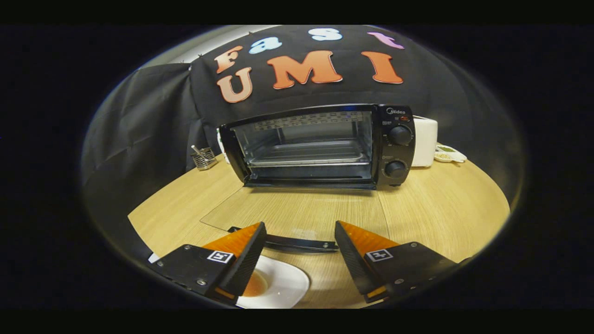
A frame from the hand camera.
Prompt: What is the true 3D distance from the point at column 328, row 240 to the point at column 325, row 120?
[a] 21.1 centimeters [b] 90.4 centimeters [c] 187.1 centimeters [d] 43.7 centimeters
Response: [a]

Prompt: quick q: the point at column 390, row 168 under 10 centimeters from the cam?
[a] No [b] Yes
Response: [a]

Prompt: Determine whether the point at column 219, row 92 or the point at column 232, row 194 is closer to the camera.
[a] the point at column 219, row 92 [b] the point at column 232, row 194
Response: [b]

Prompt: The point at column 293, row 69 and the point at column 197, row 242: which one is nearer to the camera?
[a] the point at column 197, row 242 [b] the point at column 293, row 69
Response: [a]

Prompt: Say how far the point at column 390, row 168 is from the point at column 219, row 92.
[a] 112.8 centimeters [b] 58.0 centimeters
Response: [a]

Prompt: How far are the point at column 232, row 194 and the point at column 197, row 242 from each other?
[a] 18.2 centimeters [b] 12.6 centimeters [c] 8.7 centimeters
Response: [a]

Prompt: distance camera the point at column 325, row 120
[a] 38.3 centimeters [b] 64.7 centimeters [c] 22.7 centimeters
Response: [c]

